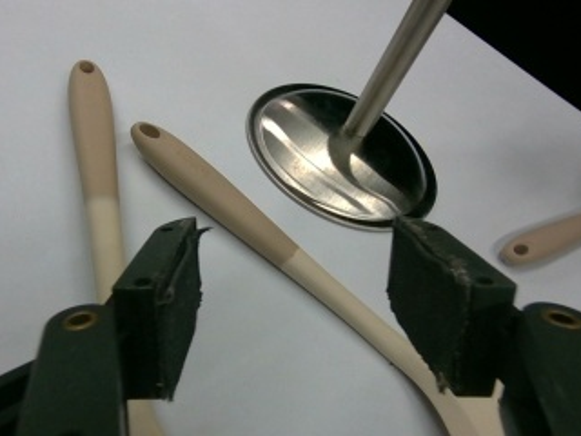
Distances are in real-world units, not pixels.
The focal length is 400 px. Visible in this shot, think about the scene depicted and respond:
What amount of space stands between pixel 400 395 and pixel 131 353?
0.155 meters

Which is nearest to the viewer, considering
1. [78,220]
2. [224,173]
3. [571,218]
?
[78,220]

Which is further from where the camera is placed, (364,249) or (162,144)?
(364,249)

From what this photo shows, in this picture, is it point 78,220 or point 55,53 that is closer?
point 78,220

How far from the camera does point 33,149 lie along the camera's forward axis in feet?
0.655

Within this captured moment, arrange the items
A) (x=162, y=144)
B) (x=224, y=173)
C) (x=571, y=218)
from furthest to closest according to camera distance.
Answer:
(x=571, y=218) > (x=224, y=173) > (x=162, y=144)

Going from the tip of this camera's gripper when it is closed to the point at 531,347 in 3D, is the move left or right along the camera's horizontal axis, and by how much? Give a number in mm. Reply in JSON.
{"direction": "right", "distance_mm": 35}

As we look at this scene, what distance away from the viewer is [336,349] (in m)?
0.190

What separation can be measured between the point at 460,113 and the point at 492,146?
0.047 meters

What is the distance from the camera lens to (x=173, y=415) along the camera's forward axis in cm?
14.6

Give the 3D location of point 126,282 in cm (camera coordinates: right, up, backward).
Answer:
(-2.9, -1.2, -6.9)

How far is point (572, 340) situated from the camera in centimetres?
6.4

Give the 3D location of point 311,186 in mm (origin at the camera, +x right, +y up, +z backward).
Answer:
(13, 20, -253)

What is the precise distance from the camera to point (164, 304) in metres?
0.069

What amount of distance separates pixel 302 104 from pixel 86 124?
0.518 ft

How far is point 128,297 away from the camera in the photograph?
0.067 meters

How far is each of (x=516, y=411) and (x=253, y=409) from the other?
11.5 cm

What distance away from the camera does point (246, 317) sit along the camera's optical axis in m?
0.183

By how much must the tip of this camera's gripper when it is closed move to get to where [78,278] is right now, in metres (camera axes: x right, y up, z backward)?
(-0.095, -0.019, -0.054)

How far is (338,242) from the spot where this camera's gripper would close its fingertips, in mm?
126

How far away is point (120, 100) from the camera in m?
0.246

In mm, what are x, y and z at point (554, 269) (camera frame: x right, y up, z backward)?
(190, -37, -296)

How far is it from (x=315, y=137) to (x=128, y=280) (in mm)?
229

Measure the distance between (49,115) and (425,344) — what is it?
0.754 feet

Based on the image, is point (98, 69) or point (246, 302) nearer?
point (246, 302)

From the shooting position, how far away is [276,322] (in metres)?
0.188

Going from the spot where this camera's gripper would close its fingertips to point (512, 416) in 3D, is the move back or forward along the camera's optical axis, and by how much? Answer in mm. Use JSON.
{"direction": "back", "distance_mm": 48}
